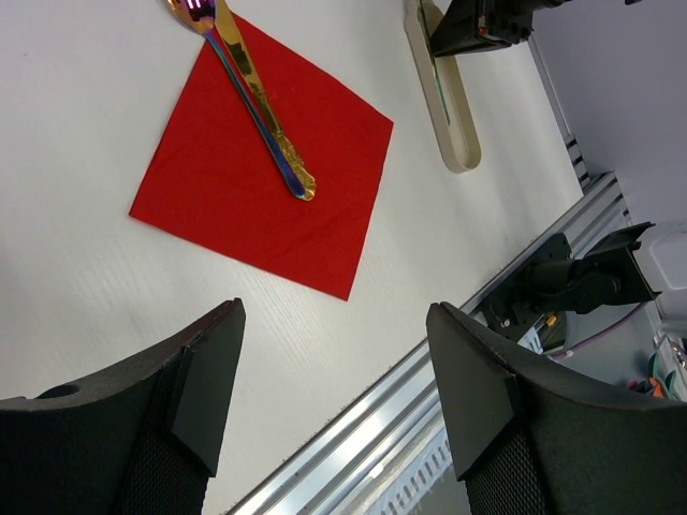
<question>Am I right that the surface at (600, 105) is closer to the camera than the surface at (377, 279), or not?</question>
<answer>no</answer>
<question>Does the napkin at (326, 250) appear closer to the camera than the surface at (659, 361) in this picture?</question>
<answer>yes</answer>
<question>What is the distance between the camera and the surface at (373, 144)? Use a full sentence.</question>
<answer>The range from the camera to the surface at (373, 144) is 431 mm.</answer>
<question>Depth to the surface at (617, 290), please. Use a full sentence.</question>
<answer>The image puts the surface at (617, 290) at a depth of 423 mm.</answer>
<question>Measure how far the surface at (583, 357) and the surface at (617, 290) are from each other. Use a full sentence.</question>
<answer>The 3D distance between the surface at (583, 357) and the surface at (617, 290) comes to 221 mm.</answer>
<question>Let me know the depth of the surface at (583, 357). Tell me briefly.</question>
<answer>The surface at (583, 357) is at a depth of 603 mm.</answer>
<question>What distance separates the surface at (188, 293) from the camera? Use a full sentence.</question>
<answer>Along the camera's viewing axis, the surface at (188, 293) is 322 mm out.</answer>
